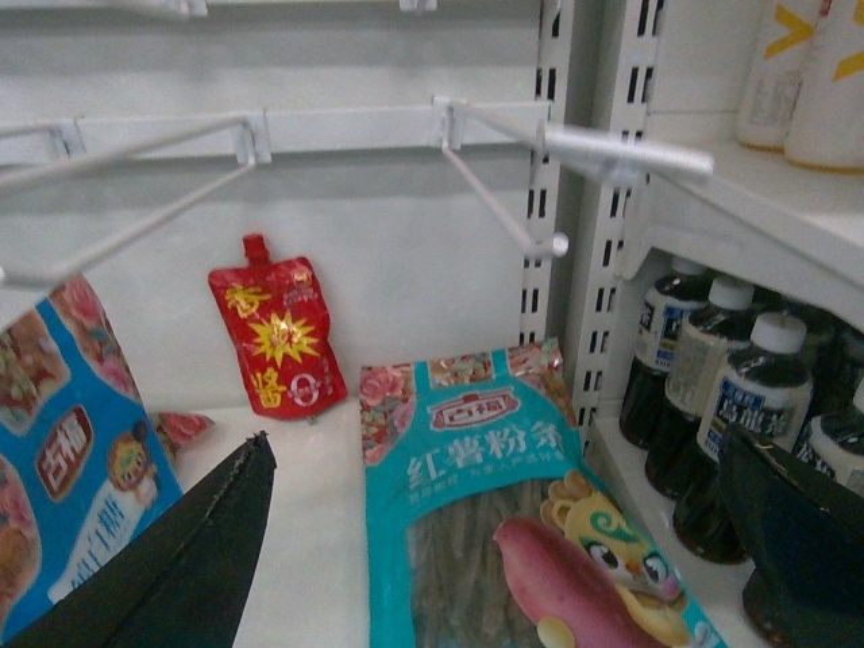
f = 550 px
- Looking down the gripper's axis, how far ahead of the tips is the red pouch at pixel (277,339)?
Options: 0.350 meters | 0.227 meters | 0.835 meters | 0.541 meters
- 0.350 meters
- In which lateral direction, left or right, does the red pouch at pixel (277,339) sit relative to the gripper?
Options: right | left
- left
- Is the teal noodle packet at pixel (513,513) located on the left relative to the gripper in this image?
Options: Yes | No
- No
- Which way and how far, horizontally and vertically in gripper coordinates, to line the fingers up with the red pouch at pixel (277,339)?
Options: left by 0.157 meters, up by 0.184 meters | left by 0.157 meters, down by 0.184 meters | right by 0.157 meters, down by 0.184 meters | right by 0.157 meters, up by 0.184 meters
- left by 0.157 meters, down by 0.184 meters
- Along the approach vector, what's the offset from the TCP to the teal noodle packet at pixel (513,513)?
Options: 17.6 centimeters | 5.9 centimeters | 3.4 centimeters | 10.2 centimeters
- 17.6 centimeters
